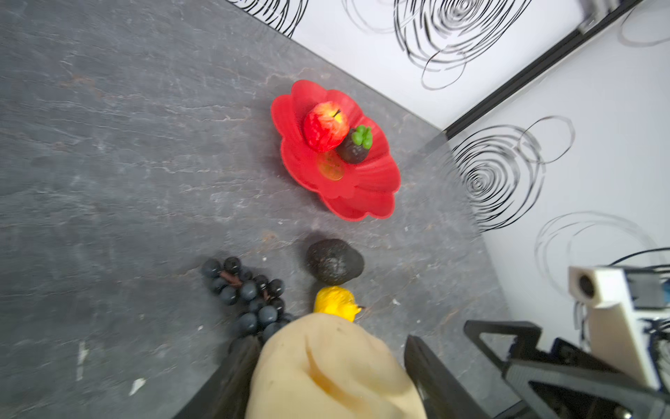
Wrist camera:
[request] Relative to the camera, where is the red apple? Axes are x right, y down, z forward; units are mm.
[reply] (-10, -131, 370)
